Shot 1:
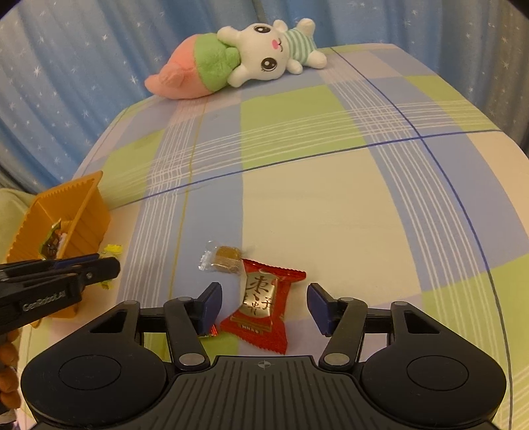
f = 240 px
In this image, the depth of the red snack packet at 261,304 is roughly 16 cm.
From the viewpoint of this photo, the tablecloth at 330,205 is 22 cm away.
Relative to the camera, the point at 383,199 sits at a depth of 21 cm.
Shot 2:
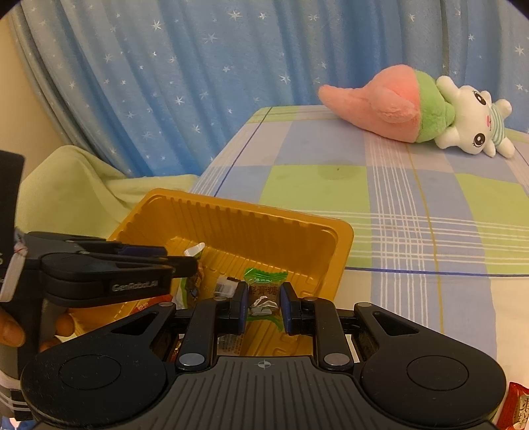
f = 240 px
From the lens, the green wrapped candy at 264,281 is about 14 cm away.
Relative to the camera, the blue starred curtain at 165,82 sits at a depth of 61 cm.
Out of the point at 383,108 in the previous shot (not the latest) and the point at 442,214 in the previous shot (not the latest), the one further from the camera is the point at 383,108 in the previous shot (not the latest).
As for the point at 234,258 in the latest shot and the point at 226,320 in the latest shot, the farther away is the point at 234,258 in the latest shot.
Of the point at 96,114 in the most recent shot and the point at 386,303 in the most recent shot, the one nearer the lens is the point at 386,303 in the most recent shot.
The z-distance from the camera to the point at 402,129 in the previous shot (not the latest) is 25 cm.
